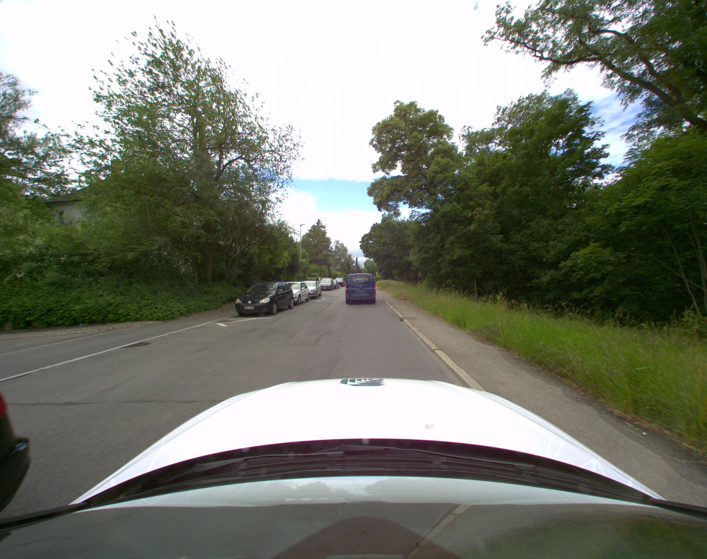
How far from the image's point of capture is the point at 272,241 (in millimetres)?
19921

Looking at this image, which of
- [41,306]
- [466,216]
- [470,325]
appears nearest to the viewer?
[470,325]

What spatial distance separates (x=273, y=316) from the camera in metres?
10.9

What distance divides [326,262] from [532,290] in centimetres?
5061

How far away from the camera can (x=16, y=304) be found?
8.35 m

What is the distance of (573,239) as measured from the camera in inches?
508

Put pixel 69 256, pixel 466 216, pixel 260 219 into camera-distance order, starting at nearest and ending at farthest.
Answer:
1. pixel 69 256
2. pixel 466 216
3. pixel 260 219

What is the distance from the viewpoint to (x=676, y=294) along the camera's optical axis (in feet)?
38.7

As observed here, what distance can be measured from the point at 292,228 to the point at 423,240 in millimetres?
10102

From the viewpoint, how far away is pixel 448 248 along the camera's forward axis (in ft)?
56.6

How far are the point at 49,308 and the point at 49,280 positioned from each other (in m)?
1.30

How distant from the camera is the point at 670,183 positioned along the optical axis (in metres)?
8.38

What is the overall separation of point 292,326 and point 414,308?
6.50 meters

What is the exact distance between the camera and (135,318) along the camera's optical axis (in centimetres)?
932

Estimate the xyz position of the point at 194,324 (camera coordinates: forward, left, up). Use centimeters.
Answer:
(924, 573, -161)

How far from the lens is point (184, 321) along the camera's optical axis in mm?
9833

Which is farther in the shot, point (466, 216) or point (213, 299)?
point (466, 216)

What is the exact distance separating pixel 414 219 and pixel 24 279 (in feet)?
64.3

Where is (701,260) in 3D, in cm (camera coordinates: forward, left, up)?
(935, -1213, 61)

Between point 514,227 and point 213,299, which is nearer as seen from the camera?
point 213,299

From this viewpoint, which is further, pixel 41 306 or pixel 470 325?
pixel 41 306

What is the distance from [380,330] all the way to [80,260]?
11.4 meters

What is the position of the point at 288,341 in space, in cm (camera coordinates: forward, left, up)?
(654, 172, -155)
